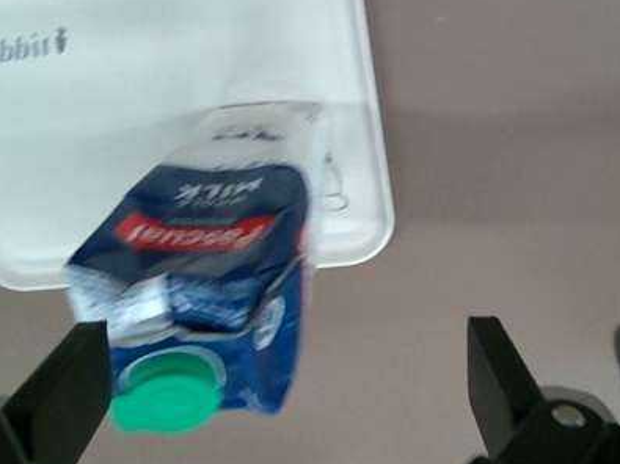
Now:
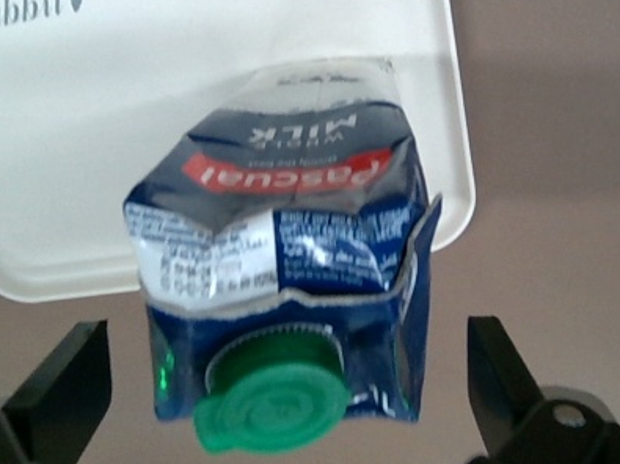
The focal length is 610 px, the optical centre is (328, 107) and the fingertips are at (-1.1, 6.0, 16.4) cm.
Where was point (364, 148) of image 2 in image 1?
[257, 211]
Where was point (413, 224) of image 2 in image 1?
[269, 282]
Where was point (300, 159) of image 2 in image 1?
[209, 218]
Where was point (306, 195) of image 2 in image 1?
[200, 254]
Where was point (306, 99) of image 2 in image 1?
[231, 157]
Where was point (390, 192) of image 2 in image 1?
[247, 262]
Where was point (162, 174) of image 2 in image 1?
[100, 237]
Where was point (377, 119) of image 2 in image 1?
[276, 183]
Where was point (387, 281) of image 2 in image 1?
[242, 323]
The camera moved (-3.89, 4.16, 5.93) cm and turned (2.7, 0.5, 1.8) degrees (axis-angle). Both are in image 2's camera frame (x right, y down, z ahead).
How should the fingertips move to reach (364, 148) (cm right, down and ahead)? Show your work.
Match in image 1: (257, 211)
Lens distortion: small
Corrected for the turn = (257, 211) rotated by (-2.7, -0.5, -1.8) degrees = (255, 243)
Parallax in x = 255 - 364 = -109 px
Pixels from centre = 255 - 328 = -73 px
Depth = (focal length * move right - pixels from centre * move ahead) / parallax = (610 * (-3.89) - (-73) * 5.93) / (-109) = (-2372.9 - (-432.89)) / (-109) = -1940.01 / (-109) = 17.8 cm
Right of the camera = (x - centre x) * depth / focal length = (364 - 328) * 17.8 / 610 = 1.1 cm
Down from the camera = (y - centre y) * depth / focal length = (148 - 107) * 17.8 / 610 = 1.2 cm
Offset = (right, down, depth) - fingertips = (1.1, 1.2, 17.8) - (-1.1, 6.0, 16.4) = (2.2, -4.8, 1.4) cm
If I closed now, would that point be between the fingertips? no
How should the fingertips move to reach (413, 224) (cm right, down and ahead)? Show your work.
Match in image 1: (269, 282)
Lens distortion: small
Corrected for the turn = (269, 282) rotated by (-2.7, -0.5, -1.8) degrees = (269, 316)
Parallax in x = 269 - 413 = -144 px
Pixels from centre = 269 - 328 = -59 px
Depth = (focal length * move right - pixels from centre * move ahead) / parallax = (610 * (-3.89) - (-59) * 5.93) / (-144) = (-2372.9 - (-349.87)) / (-144) = -2023.03 / (-144) = 14.0 cm
Right of the camera = (x - centre x) * depth / focal length = (413 - 328) * 14.0 / 610 = 2.0 cm
Down from the camera = (y - centre y) * depth / focal length = (224 - 107) * 14.0 / 610 = 2.7 cm
Offset = (right, down, depth) - fingertips = (2.0, 2.7, 14.0) - (-1.1, 6.0, 16.4) = (3.1, -3.3, -2.4) cm
If I closed now, would that point be between the fingertips? no
